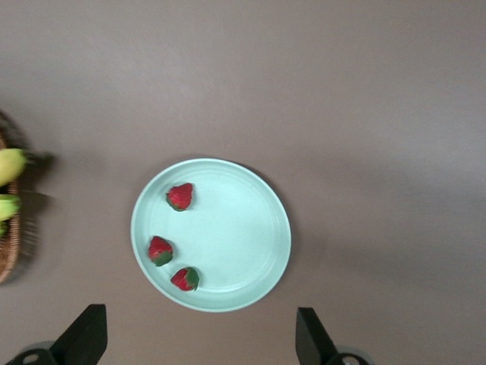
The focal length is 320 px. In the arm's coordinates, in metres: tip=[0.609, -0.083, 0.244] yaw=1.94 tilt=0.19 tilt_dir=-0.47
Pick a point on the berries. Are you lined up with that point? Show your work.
Berries: pixel (160, 249)
Where the gripper would land: (241, 212)
Error right in the picture ≈ -0.103 m
Error up in the picture ≈ -0.047 m
Picture right, in the arm's axes = (cos(yaw), sin(yaw)) = (cos(1.94), sin(1.94)) = (-0.361, 0.933)
Picture up, in the arm's axes = (-sin(yaw), cos(yaw)) = (-0.933, -0.361)
Move = error right * picture right + error up * picture up = -0.103 * (-0.361, 0.933) + (-0.047) * (-0.933, -0.361) = (0.081, -0.079) m
New position = tip + move = (0.609, -0.083) + (0.081, -0.079) = (0.690, -0.162) m
Distance to move = sqrt(0.081^2 + (-0.079)^2) = 0.113 m
Lined up (within 0.02 m)? 0.113 >= 0.02, so no
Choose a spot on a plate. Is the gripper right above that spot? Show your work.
Plate: pixel (237, 242)
Where the gripper would land: (241, 212)
Error right in the picture ≈ -0.005 m
Error up in the picture ≈ -0.041 m
Picture right, in the arm's axes = (cos(yaw), sin(yaw)) = (cos(1.94), sin(1.94)) = (-0.361, 0.933)
Picture up, in the arm's axes = (-sin(yaw), cos(yaw)) = (-0.933, -0.361)
Move = error right * picture right + error up * picture up = -0.005 * (-0.361, 0.933) + (-0.041) * (-0.933, -0.361) = (0.040, 0.010) m
New position = tip + move = (0.609, -0.083) + (0.040, 0.010) = (0.649, -0.073) m
Distance to move = sqrt(0.040^2 + 0.010^2) = 0.041 m
Lined up (within 0.02 m)? 0.041 >= 0.02, so no
